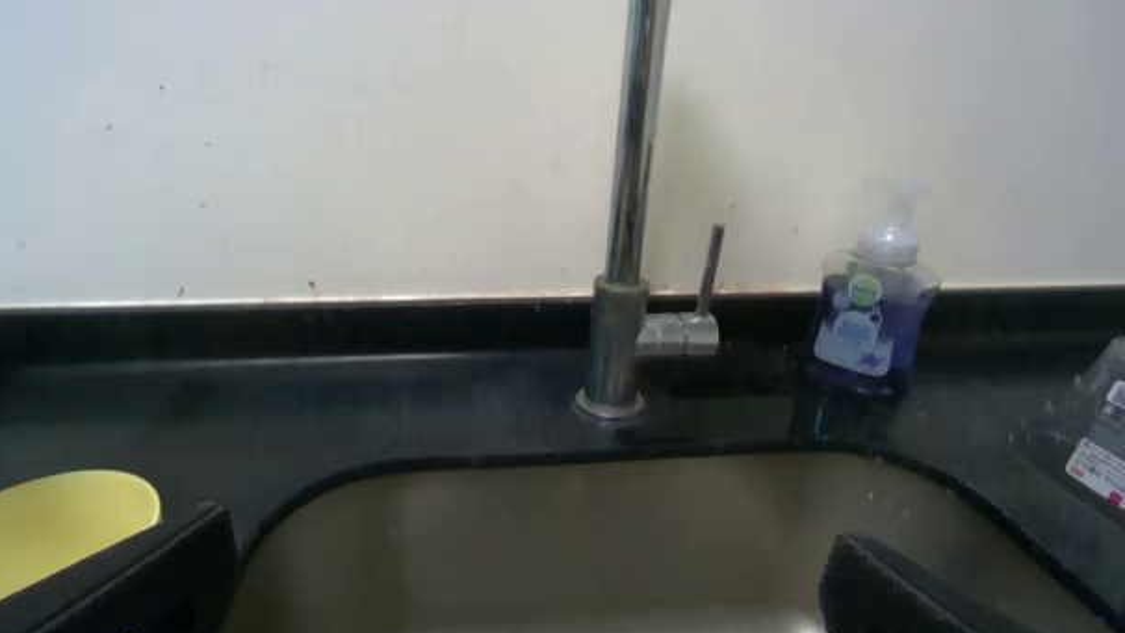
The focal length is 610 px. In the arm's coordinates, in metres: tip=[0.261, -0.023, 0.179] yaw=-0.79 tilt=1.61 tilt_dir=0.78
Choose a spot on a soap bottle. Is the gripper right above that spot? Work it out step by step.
Soap bottle: pixel (879, 286)
Where the gripper would land: below the picture
Error right in the picture ≈ 0.254 m
Error up in the picture ≈ 0.348 m
Picture right, in the arm's axes = (cos(yaw), sin(yaw)) = (cos(-0.79), sin(-0.79)) = (0.704, -0.710)
Picture up, in the arm's axes = (-sin(yaw), cos(yaw)) = (0.710, 0.704)
Move = error right · picture right + error up · picture up = 0.254 · (0.704, -0.710) + 0.348 · (0.710, 0.704) = (0.426, 0.065) m
Goal = tip + move = (0.261, -0.023) + (0.426, 0.065) = (0.687, 0.042) m
Length of the move = √(0.426² + 0.065²) = 0.431 m
Lined up (within 0.02 m)? 0.431 ≥ 0.02, so no
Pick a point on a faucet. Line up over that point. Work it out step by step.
Faucet: pixel (628, 333)
Where the gripper would land: below the picture
Error right in the picture ≈ 0.060 m
Error up in the picture ≈ 0.292 m
Picture right, in the arm's axes = (cos(yaw), sin(yaw)) = (cos(-0.79), sin(-0.79)) = (0.704, -0.710)
Picture up, in the arm's axes = (-sin(yaw), cos(yaw)) = (0.710, 0.704)
Move = error right · picture right + error up · picture up = 0.060 · (0.704, -0.710) + 0.292 · (0.710, 0.704) = (0.250, 0.163) m
Goal = tip + move = (0.261, -0.023) + (0.250, 0.163) = (0.511, 0.140) m
Length of the move = √(0.250² + 0.163²) = 0.298 m
Lined up before the move (within 0.02 m)? 0.298 ≥ 0.02, so no
